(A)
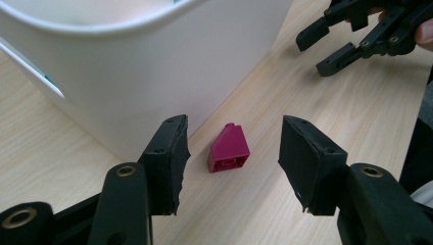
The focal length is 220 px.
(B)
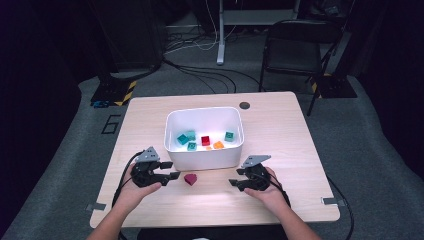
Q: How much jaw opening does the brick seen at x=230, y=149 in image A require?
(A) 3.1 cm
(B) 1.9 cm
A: (A)
